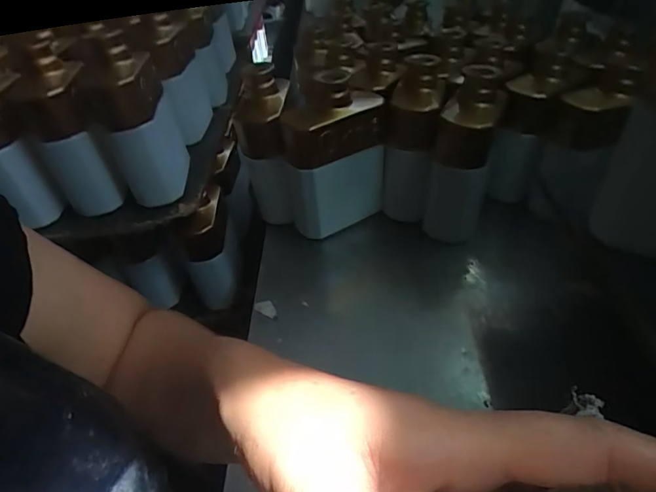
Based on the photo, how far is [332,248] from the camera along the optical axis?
473 millimetres

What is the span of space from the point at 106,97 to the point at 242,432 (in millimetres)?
372

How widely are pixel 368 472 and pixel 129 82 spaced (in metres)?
0.39

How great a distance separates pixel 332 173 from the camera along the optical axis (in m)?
0.43

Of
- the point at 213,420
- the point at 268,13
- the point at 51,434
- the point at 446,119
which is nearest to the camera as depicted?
the point at 51,434

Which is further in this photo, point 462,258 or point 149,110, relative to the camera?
point 462,258

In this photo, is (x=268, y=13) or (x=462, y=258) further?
(x=268, y=13)

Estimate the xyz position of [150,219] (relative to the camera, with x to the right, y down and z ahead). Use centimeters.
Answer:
(-18.5, -2.8, 45.0)

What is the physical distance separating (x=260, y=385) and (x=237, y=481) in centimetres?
18.1

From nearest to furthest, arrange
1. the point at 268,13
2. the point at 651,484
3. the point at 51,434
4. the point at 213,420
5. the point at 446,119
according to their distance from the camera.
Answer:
the point at 651,484 < the point at 51,434 < the point at 213,420 < the point at 446,119 < the point at 268,13

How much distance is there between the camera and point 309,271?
18.03 inches

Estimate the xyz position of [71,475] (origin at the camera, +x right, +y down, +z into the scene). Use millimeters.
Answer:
(-102, 92, 172)

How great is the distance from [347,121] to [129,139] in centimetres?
21.8

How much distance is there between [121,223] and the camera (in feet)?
1.49

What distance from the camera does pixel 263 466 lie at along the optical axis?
5.23 inches

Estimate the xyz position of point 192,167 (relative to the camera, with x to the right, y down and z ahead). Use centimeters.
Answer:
(-17.1, -9.9, 54.5)

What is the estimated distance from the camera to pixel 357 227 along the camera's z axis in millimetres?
489

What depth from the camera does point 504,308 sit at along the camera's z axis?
39.7 centimetres

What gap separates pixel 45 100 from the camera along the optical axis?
1.319ft

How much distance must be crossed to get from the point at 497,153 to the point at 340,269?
198 millimetres

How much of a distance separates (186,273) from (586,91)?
1.589ft

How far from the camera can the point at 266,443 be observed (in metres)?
0.14

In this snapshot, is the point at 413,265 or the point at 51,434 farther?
the point at 413,265
